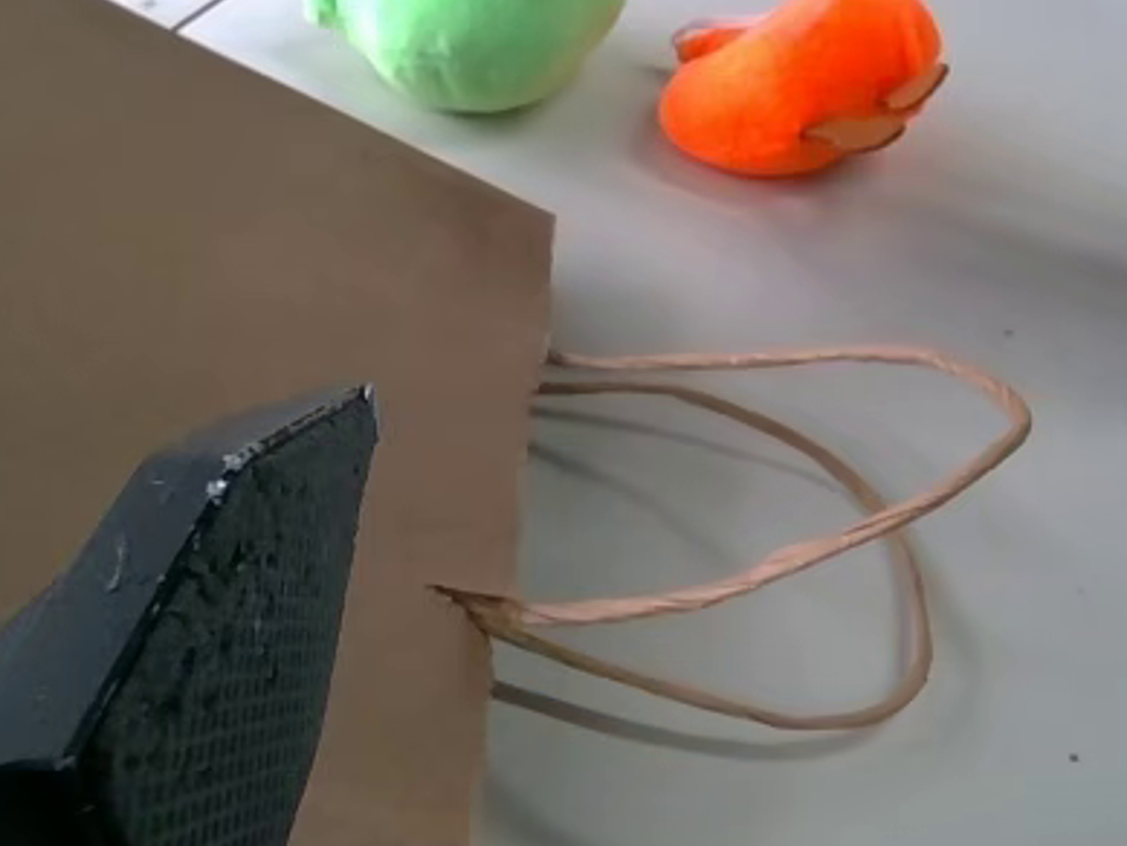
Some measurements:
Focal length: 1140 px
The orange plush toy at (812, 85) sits 34 centimeters from the camera.
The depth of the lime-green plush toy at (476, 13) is 34 centimeters.
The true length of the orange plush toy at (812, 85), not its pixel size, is 9 centimeters.
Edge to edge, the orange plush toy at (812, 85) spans 5 centimeters.
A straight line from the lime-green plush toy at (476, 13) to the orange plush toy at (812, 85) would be 10 centimeters long.
